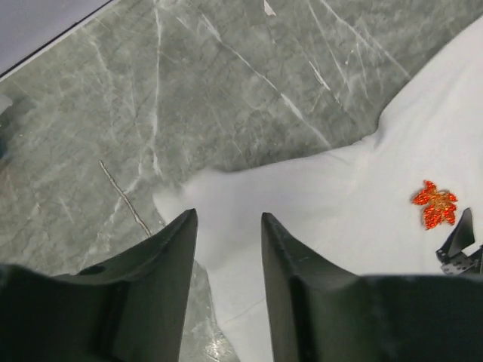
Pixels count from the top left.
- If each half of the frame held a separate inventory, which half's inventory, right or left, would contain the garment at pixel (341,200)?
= right
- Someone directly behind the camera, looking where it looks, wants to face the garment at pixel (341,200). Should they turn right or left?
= right
